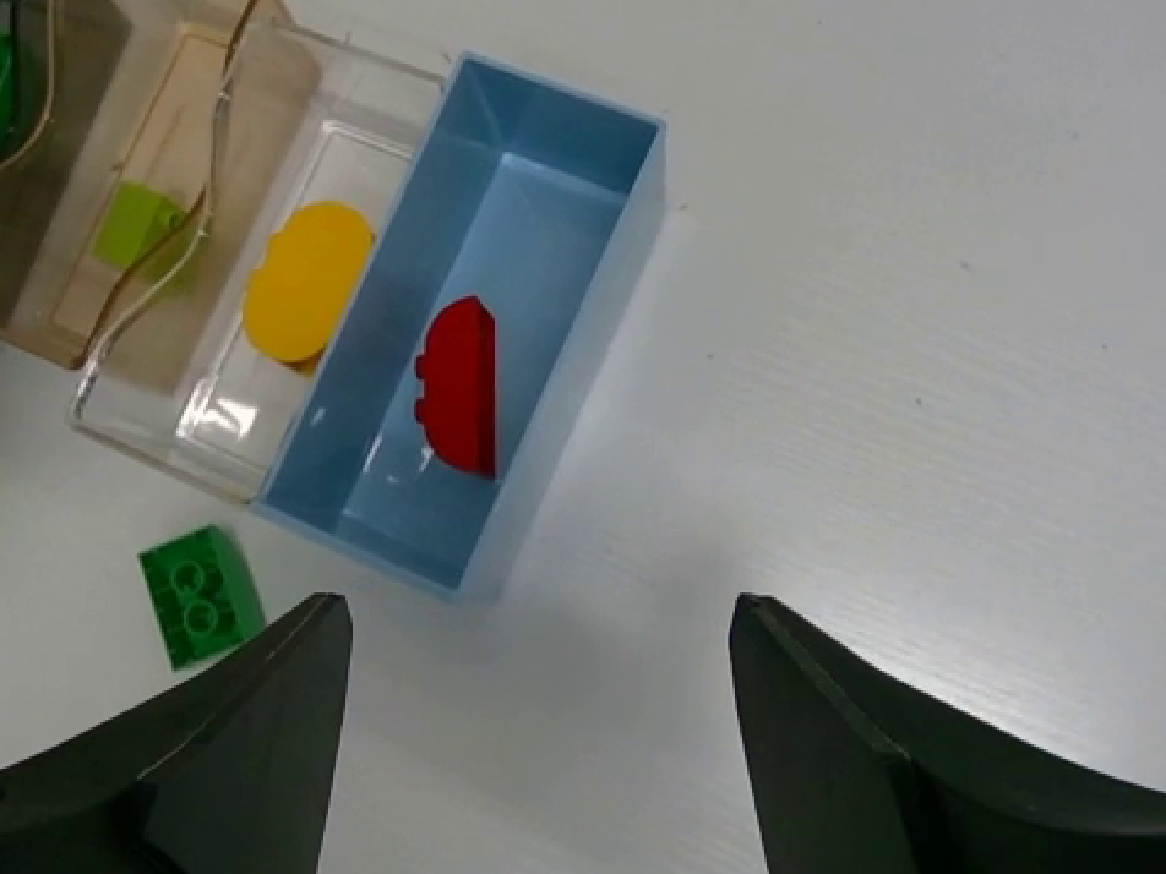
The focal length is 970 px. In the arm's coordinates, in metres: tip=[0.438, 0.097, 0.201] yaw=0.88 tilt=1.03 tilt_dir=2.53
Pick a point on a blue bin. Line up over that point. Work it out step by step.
Blue bin: at (530, 201)
Going straight down, the gripper lands at: (619, 630)
Gap right in the picture ≈ -0.031 m
Gap up in the picture ≈ 0.166 m
Picture right, in the arm's axes = (cos(yaw), sin(yaw)) = (cos(0.88), sin(0.88)) = (0.637, 0.771)
Picture up, in the arm's axes = (-sin(yaw), cos(yaw)) = (-0.771, 0.637)
Move = gap right × picture right + gap up × picture up = -0.031 × (0.637, 0.771) + 0.166 × (-0.771, 0.637) = (-0.148, 0.082) m
Target = tip + move = (0.438, 0.097) + (-0.148, 0.082) = (0.290, 0.179) m
Distance to move = √((-0.148)² + 0.082²) = 0.169 m
Already lined up (within 0.02 m)? 0.169 ≥ 0.02, so no
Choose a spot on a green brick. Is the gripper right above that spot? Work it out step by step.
Green brick: at (199, 576)
Going straight down, the gripper lands at: (619, 630)
Gap right in the picture ≈ -0.156 m
Gap up in the picture ≈ 0.020 m
Picture right, in the arm's axes = (cos(yaw), sin(yaw)) = (cos(0.88), sin(0.88)) = (0.637, 0.771)
Picture up, in the arm's axes = (-sin(yaw), cos(yaw)) = (-0.771, 0.637)
Move = gap right × picture right + gap up × picture up = -0.156 × (0.637, 0.771) + 0.020 × (-0.771, 0.637) = (-0.115, -0.108) m
Target = tip + move = (0.438, 0.097) + (-0.115, -0.108) = (0.323, -0.011) m
Distance to move = √((-0.115)² + (-0.108)²) = 0.158 m
Lined up (within 0.02 m)? 0.158 ≥ 0.02, so no
